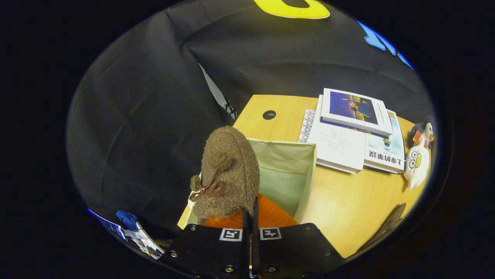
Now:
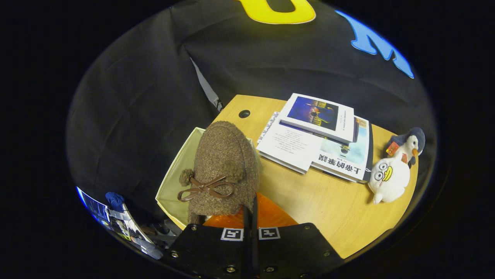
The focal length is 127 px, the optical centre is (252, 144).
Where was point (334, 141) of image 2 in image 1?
[377, 135]
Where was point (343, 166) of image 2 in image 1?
[389, 159]
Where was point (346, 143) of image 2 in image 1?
[387, 136]
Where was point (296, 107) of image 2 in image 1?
[334, 103]
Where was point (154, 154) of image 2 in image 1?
[164, 168]
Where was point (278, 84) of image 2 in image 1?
[300, 80]
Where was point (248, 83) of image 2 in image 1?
[266, 81]
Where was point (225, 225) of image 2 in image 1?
on the gripper
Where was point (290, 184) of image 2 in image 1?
[341, 187]
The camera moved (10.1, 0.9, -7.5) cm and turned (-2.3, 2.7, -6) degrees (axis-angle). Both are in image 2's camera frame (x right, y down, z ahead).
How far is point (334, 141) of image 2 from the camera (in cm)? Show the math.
In image 1: (377, 135)
Lens distortion: too large to triangulate
Depth ~ 31.6 cm
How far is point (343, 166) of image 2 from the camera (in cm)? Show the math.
In image 1: (389, 159)
Lens distortion: too large to triangulate
Depth ~ 26.9 cm
